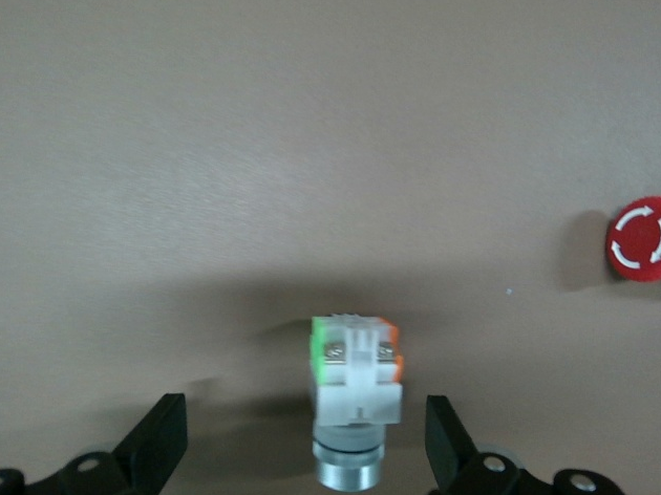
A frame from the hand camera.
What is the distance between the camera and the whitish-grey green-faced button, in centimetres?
It's 14.1 centimeters away.

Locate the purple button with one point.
I can't answer that: there isn't a purple button in the photo.

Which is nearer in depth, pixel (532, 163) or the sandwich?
No sandwich in view, so I can't say.

